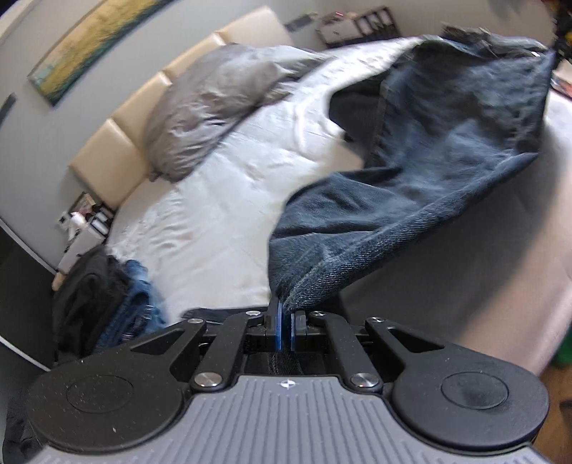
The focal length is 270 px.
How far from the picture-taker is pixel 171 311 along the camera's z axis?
1.511 feet

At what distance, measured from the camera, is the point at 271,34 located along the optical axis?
1.512 m

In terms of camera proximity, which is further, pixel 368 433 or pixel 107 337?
pixel 107 337

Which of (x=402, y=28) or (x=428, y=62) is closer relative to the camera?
(x=428, y=62)

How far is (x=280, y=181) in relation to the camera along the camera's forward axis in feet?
1.798

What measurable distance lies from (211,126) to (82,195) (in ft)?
4.297

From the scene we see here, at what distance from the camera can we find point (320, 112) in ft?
2.235

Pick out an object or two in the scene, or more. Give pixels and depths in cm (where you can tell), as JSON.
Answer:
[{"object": "dark blue jeans", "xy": [429, 171]}, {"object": "cream headboard", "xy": [118, 150], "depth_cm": 147.1}, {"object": "white-sheeted bed", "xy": [222, 200], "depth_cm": 64.7}, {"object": "grey duvet", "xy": [215, 103], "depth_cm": 101.4}]

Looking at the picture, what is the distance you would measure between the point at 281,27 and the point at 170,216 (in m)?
1.682

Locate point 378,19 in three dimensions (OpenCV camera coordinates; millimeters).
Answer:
(665, -1589, 1357)

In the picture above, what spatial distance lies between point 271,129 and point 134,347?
82.7 centimetres

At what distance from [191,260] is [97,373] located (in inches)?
19.98

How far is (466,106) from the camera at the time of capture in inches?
10.07

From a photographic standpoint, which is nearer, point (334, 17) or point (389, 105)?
point (389, 105)

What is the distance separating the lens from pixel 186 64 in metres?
1.397

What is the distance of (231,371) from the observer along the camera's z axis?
0.064 m

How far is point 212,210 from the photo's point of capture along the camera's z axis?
0.639m

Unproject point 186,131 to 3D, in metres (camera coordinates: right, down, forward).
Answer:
(-0.423, -0.448, 1.003)
